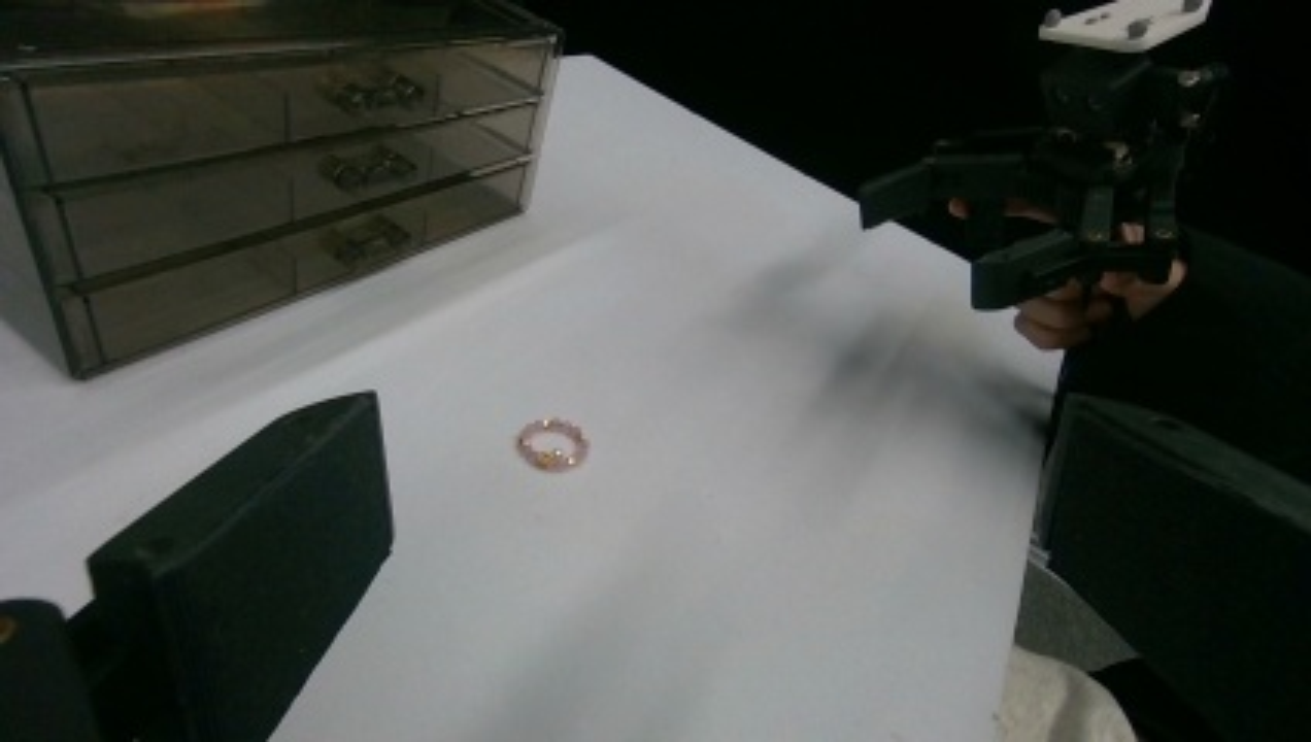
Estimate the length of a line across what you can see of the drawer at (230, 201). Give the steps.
Physical size ≈ 21.6 cm
Opposite edges: (41, 240), (529, 142)
Apparent size = √((529 - 41)² + (240 - 142)²) = 498 px
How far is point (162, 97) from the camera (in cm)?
19.8
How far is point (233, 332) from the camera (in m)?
0.266
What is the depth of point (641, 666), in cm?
21.9
